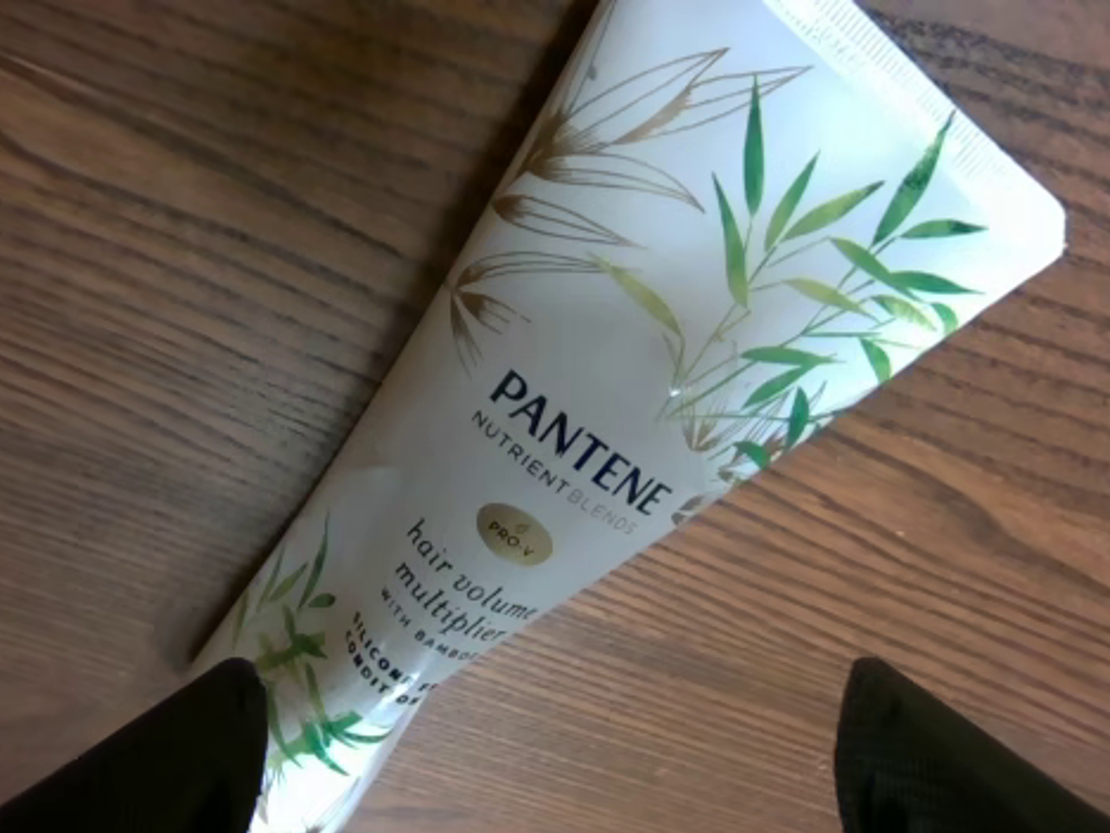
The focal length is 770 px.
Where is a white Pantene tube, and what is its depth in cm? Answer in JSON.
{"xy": [757, 224], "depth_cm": 10.8}
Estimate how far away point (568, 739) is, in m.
0.21
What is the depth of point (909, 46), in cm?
11.4
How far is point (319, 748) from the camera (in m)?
0.14
